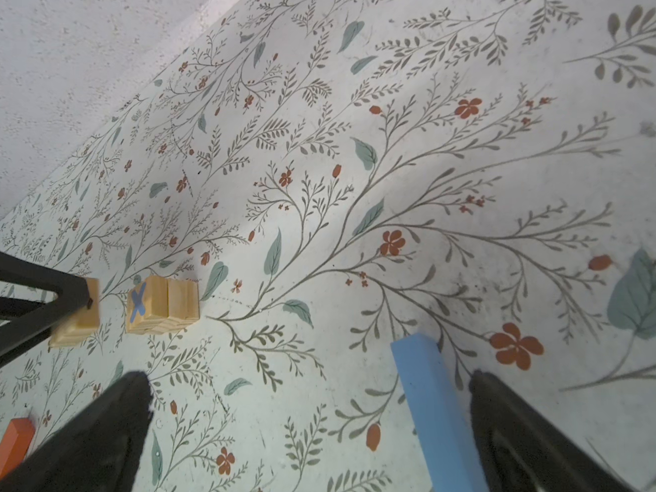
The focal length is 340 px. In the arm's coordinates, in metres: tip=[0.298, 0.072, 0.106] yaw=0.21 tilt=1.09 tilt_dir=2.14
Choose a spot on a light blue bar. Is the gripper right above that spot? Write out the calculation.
Light blue bar: pixel (445, 432)
Going straight down, the gripper lands at: (397, 395)
Offset right in the picture ≈ 0.018 m
Offset up in the picture ≈ -0.012 m
Picture right, in the arm's axes = (cos(yaw), sin(yaw)) = (cos(0.21), sin(0.21)) = (0.978, 0.208)
Picture up, in the arm's axes = (-sin(yaw), cos(yaw)) = (-0.208, 0.978)
Move = offset right × picture right + offset up × picture up = 0.018 × (0.978, 0.208) + (-0.012) × (-0.208, 0.978) = (0.020, -0.008) m
Goal = tip + move = (0.298, 0.072) + (0.020, -0.008) = (0.318, 0.064) m
Distance to move = √(0.020² + (-0.008)²) = 0.022 m
Lined up (within 0.02 m)? 0.022 ≥ 0.02, so no
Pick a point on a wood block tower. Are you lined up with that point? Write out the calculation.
Wood block tower: pixel (163, 300)
Going straight down, the gripper lands at: (397, 395)
Offset right in the picture ≈ -0.165 m
Offset up in the picture ≈ 0.061 m
Picture right, in the arm's axes = (cos(yaw), sin(yaw)) = (cos(0.21), sin(0.21)) = (0.978, 0.208)
Picture up, in the arm's axes = (-sin(yaw), cos(yaw)) = (-0.208, 0.978)
Move = offset right × picture right + offset up × picture up = -0.165 × (0.978, 0.208) + 0.061 × (-0.208, 0.978) = (-0.174, 0.025) m
Goal = tip + move = (0.298, 0.072) + (-0.174, 0.025) = (0.124, 0.097) m
Distance to move = √((-0.174)² + 0.025²) = 0.176 m
Lined up (within 0.02 m)? 0.176 ≥ 0.02, so no
